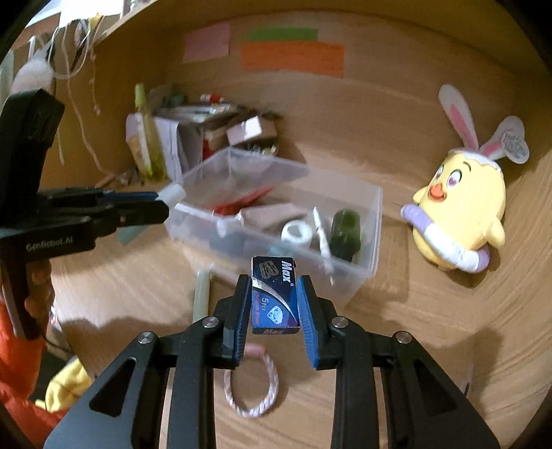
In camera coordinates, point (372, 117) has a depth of 12.0 in.
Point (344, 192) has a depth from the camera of 11.8 in.
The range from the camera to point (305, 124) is 14.7 in.
